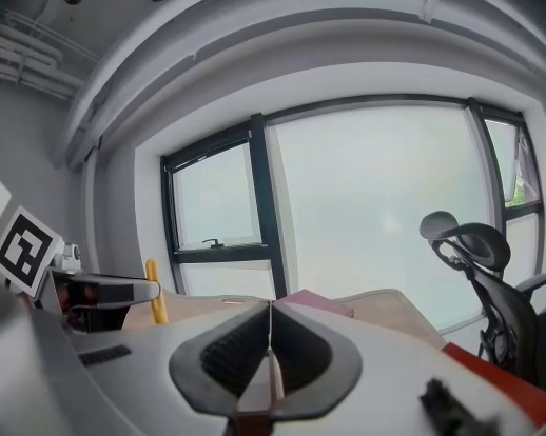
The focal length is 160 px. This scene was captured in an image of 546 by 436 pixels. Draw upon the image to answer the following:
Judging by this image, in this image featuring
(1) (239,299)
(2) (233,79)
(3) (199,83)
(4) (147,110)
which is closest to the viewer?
(1) (239,299)

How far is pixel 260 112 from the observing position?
937 mm

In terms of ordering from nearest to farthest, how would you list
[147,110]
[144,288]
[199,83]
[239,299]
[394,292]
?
[144,288]
[394,292]
[239,299]
[199,83]
[147,110]

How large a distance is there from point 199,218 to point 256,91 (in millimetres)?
962

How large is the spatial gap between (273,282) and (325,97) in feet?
3.937

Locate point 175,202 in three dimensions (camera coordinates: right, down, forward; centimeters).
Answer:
(-83.1, -13.5, 122.9)

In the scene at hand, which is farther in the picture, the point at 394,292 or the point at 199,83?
the point at 199,83

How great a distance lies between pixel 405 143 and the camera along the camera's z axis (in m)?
0.795

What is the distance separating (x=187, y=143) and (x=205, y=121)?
0.318 meters

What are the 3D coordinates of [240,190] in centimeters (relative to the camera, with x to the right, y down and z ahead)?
(-22.3, -19.5, 108.6)

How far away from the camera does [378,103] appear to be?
798mm

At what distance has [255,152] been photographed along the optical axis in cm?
95.6

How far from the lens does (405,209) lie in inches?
31.83

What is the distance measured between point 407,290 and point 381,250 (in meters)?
0.347

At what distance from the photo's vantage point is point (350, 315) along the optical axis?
398mm

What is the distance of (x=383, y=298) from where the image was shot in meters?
0.459

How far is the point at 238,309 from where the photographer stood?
92 mm

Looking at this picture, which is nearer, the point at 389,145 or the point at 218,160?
the point at 389,145

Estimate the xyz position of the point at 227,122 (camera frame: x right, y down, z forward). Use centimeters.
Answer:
(-31.3, -65.9, 98.4)

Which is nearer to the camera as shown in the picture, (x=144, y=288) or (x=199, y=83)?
(x=144, y=288)

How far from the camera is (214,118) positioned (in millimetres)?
909

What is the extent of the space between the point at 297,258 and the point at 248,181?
2.003 feet

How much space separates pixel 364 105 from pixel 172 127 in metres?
1.267
